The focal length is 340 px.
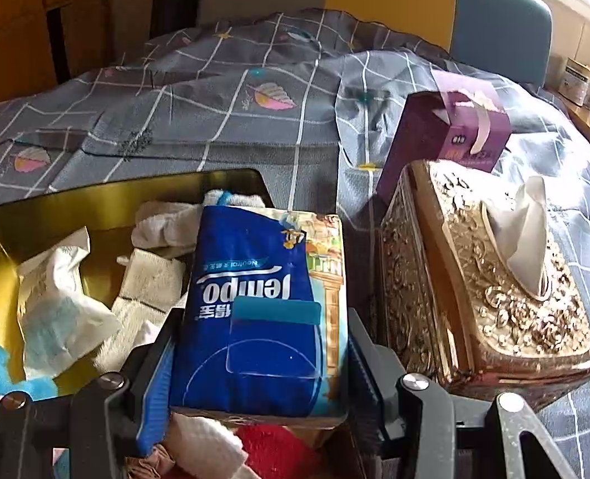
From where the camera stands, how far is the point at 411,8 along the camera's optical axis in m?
0.772

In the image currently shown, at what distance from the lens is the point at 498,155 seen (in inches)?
11.82

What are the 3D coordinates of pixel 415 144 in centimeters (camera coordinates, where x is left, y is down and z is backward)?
(-11.1, -8.5, -29.1)

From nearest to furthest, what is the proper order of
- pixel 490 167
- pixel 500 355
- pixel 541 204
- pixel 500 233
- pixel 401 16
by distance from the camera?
1. pixel 500 355
2. pixel 541 204
3. pixel 500 233
4. pixel 490 167
5. pixel 401 16

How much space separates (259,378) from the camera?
90 millimetres

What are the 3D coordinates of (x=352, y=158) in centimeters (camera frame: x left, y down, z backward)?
(-7.4, -10.1, -41.8)

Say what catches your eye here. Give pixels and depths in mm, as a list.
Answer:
- grey checked bedspread (214, 109): 461 mm
- blue Tempo tissue pack (264, 309): 102 mm
- purple carton (447, 136): 256 mm
- ornate gold tissue box (464, 298): 150 mm

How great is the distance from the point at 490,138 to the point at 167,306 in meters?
0.313

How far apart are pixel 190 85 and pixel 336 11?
1.979 ft

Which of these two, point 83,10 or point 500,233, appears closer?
point 500,233

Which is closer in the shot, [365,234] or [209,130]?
[365,234]

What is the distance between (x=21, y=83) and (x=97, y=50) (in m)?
0.423

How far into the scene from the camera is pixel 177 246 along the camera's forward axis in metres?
0.256

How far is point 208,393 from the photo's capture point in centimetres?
8.7

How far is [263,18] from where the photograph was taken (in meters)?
0.778

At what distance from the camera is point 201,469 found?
12.6cm

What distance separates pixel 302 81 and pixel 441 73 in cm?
30.2

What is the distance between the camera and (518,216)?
148 mm
